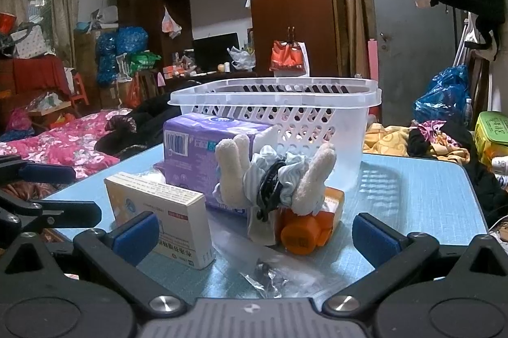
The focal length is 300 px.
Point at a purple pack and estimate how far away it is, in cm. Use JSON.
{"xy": [203, 152], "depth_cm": 31.8}
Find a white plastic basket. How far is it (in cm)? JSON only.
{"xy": [284, 111], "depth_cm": 34.3}
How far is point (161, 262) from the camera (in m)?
0.264
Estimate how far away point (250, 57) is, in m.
2.891
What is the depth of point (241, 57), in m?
2.913
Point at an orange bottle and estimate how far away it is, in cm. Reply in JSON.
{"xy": [307, 231], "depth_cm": 24.7}
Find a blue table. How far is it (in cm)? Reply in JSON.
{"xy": [415, 192], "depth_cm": 34.9}
